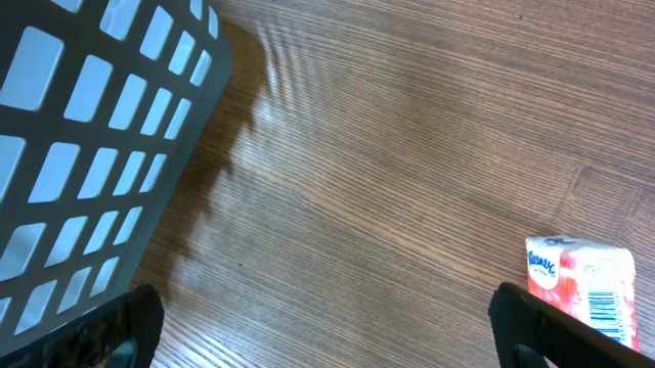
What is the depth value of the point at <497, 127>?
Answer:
In camera coordinates, the point at <497, 127> has a depth of 8.7 inches.
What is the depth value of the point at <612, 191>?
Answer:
In camera coordinates, the point at <612, 191> has a depth of 8.2 inches.
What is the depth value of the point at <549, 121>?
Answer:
In camera coordinates, the point at <549, 121> has a depth of 8.5 inches.
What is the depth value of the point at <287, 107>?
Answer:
In camera coordinates, the point at <287, 107> has a depth of 9.6 inches.
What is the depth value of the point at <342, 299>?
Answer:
In camera coordinates, the point at <342, 299> has a depth of 9.2 inches.
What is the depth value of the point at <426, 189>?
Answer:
In camera coordinates, the point at <426, 189> has a depth of 8.9 inches.
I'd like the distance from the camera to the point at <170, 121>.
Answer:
In camera coordinates, the point at <170, 121> has a depth of 7.6 inches.
